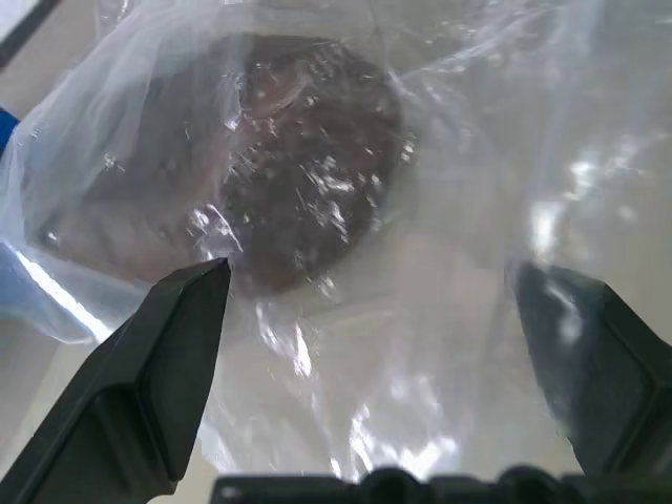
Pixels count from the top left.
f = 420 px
depth from camera for the spot at (x=473, y=371)
Answer:
About 11.4 centimeters.
How far into the scene is the spot at (x=205, y=358), counting from the camera?
Answer:
About 8.6 centimeters.
checking depth order, the spot at (x=164, y=465) or the spot at (x=320, y=326) nearer the camera?
Answer:
The spot at (x=164, y=465).
Who is nearer to the camera, the spot at (x=364, y=214) or the spot at (x=322, y=458)?
Answer:
The spot at (x=322, y=458).
What's the camera depth reading for the spot at (x=137, y=368)?
Answer:
About 6.1 centimeters.
